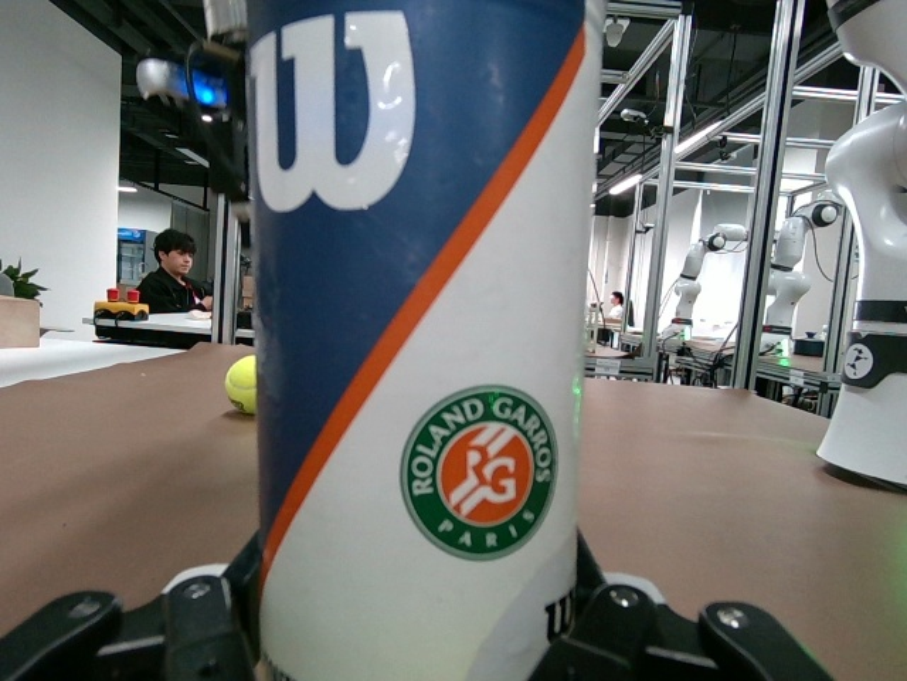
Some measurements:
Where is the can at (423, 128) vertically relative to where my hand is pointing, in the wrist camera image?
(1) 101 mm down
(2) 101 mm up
(2) 101 mm up

